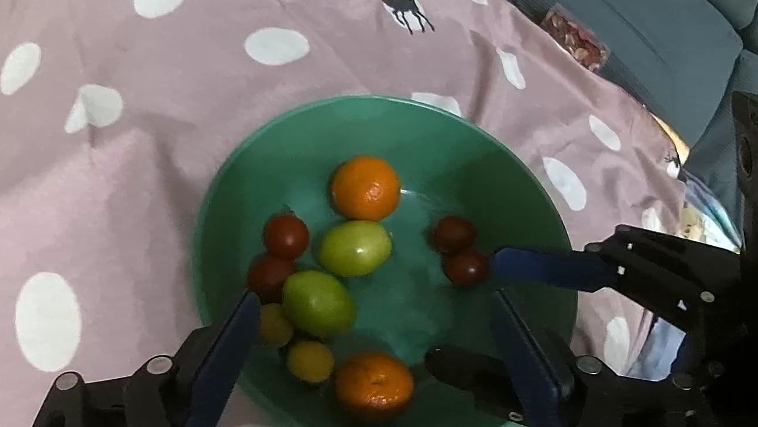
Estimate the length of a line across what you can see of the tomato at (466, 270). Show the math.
Physical size ≈ 2.5 cm
Endpoints: (460, 252), (473, 286)
Size in the image = √((473 - 460)² + (286 - 252)²) = 36 px
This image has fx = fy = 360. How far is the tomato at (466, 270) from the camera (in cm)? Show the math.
Depth = focal length · physical size / size in the image = 360 · 2.5 / 36 = 25.0 cm
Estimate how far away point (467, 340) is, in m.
0.22
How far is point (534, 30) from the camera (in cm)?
50.3
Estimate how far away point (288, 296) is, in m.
0.18
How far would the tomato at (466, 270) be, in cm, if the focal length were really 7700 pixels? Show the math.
Depth = focal length · physical size / size in the image = 7700 · 2.5 / 36 = 534.7 cm
